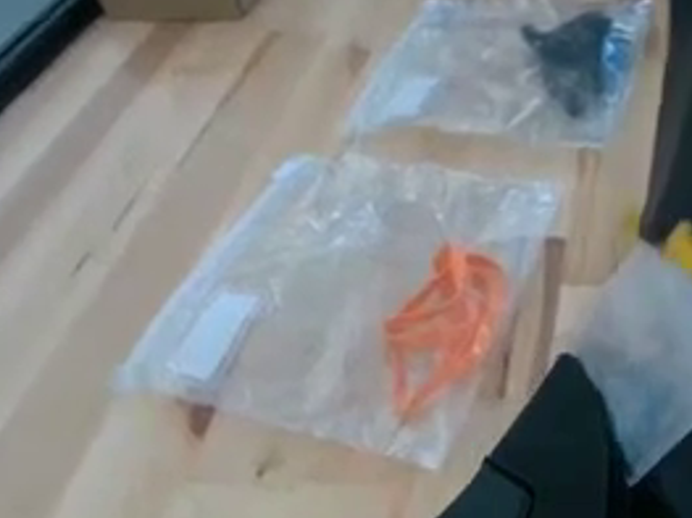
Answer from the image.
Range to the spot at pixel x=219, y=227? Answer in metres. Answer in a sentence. In camera coordinates, the spot at pixel x=219, y=227 has a depth of 0.447 metres.
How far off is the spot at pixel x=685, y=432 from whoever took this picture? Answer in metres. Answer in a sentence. The spot at pixel x=685, y=432 lies at roughly 0.077 metres from the camera.
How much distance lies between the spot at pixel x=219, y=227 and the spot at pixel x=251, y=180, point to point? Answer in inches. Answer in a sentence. The distance of the spot at pixel x=219, y=227 from the spot at pixel x=251, y=180 is about 1.5 inches.
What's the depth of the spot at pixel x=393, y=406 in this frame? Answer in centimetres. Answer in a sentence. The distance from the camera to the spot at pixel x=393, y=406 is 33.9 centimetres.
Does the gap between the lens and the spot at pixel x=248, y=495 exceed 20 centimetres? Yes
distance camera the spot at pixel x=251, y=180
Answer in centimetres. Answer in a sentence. The z-distance from the camera to the spot at pixel x=251, y=180 is 47.1 centimetres.
